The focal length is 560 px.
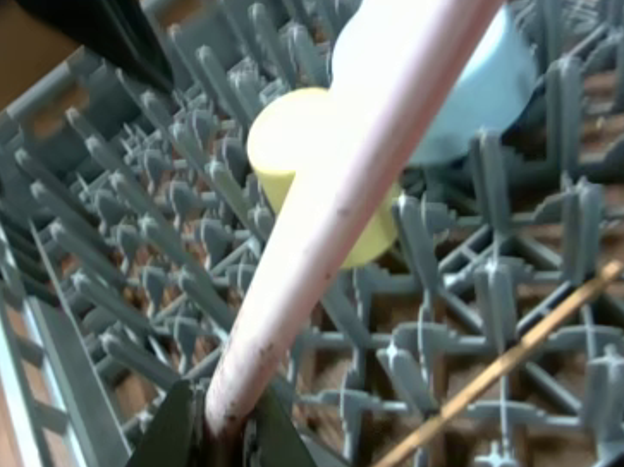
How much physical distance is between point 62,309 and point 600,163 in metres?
0.370

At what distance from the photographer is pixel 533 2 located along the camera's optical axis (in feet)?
1.184

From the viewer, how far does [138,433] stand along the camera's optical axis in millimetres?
339

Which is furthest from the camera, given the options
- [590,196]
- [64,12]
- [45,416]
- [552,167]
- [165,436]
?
[552,167]

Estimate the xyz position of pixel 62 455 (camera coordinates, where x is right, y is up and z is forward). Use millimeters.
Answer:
(-140, -126, 301)

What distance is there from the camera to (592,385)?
0.234 m

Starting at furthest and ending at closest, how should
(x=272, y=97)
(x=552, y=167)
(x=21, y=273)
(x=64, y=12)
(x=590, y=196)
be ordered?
(x=272, y=97) → (x=21, y=273) → (x=552, y=167) → (x=590, y=196) → (x=64, y=12)

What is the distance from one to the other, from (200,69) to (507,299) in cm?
33.9

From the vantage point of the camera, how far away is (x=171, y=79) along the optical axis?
7.37 inches

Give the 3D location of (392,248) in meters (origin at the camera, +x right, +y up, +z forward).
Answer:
(0.047, -0.008, 0.350)

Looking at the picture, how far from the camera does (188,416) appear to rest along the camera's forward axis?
0.255 ft

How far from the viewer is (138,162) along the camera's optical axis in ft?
1.553

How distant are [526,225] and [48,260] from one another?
0.356 metres

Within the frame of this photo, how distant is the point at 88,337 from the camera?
15.16 inches

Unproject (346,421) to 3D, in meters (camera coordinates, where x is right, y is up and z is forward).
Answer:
(0.016, -0.096, 0.297)

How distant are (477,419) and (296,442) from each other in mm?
243

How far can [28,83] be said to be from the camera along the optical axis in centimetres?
56.1

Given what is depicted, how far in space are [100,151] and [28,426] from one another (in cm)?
20.1

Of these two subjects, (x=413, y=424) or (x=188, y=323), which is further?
(x=188, y=323)

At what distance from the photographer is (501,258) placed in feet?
1.069

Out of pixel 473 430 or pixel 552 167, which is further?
pixel 552 167

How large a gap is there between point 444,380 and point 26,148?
37.7cm

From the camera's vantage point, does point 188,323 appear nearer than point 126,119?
Yes
